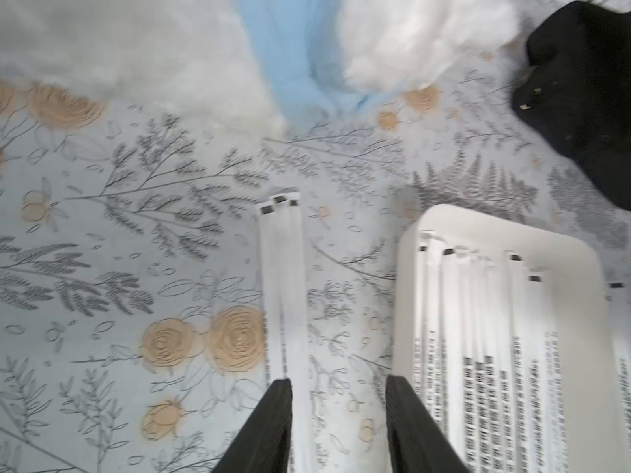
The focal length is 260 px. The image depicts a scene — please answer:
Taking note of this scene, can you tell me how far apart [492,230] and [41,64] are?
271mm

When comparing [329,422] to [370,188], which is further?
[370,188]

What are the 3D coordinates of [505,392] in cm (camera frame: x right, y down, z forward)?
(15.2, 11.7, 20.1)

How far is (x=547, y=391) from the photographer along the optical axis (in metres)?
0.21

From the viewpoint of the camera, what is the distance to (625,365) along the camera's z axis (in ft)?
0.77

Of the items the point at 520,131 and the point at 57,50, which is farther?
the point at 520,131

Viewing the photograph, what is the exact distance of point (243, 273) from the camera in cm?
18.5

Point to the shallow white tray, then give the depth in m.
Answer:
(484, 221), 0.202 m

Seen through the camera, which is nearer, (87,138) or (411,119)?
(87,138)

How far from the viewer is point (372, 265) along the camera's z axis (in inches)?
8.21

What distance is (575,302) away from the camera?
0.22 m

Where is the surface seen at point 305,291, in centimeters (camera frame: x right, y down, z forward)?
(-0.6, 3.7, 19.1)

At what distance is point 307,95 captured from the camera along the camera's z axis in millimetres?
148

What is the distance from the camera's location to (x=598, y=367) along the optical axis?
0.20 meters

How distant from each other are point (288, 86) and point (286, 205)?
3.13 inches

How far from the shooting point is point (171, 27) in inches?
4.29

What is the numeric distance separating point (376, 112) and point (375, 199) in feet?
0.26

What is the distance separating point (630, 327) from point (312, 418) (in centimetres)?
35.0
